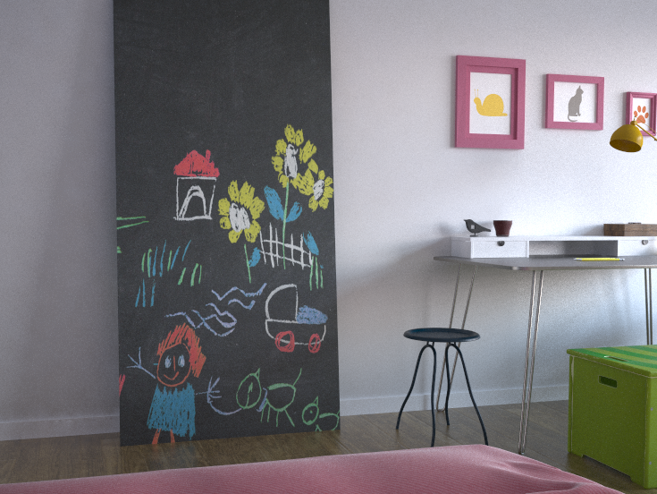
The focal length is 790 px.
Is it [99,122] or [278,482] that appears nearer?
[278,482]

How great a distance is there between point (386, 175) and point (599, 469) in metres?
1.59

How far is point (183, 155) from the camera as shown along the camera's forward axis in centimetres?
337

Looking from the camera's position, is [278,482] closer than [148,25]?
Yes

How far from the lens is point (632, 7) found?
13.7ft

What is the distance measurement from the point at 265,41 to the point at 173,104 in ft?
1.65

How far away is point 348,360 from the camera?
3758 mm

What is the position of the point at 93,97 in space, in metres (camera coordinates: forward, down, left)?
(3.35, -0.64, 1.00)

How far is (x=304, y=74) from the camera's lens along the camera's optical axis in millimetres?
3557

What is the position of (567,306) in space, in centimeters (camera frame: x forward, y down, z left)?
(412, 31, -123)

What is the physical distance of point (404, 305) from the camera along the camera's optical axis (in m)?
3.84

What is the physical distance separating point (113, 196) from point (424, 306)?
156 cm

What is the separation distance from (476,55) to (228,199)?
1.45 metres

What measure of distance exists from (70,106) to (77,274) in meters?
0.71

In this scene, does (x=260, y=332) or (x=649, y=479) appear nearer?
(x=649, y=479)

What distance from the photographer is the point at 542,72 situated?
4.02 metres

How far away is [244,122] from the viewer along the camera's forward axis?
11.3 feet

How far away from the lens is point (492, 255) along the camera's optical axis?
3747 mm

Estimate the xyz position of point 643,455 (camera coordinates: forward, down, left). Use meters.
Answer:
(2.81, 0.73, -1.10)

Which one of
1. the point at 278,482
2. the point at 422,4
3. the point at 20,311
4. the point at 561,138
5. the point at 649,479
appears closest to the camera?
the point at 278,482

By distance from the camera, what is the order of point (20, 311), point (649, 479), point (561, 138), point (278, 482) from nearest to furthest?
point (278, 482) → point (649, 479) → point (20, 311) → point (561, 138)

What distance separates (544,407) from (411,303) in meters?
0.86

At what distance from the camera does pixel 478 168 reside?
3.93 metres
